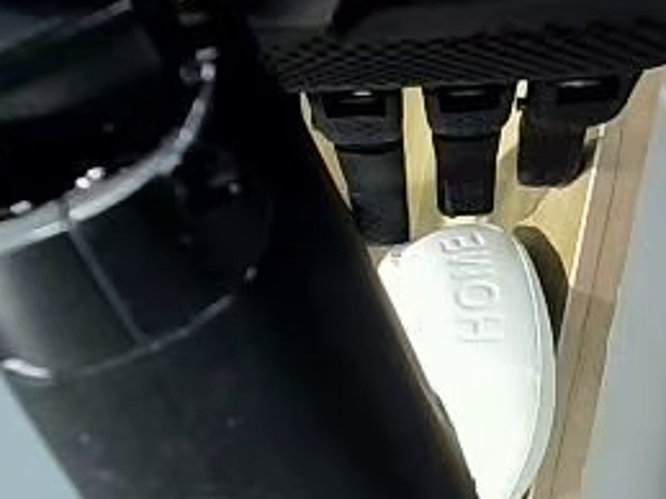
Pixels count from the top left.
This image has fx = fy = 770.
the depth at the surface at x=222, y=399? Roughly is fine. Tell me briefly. 6 centimetres or so.
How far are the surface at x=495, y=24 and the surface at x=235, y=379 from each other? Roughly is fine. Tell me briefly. It's about 4 centimetres.
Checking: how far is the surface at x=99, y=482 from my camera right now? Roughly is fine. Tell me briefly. Roughly 6 centimetres from the viewpoint.
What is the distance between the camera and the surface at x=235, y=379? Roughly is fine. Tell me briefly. Approximately 6 centimetres.
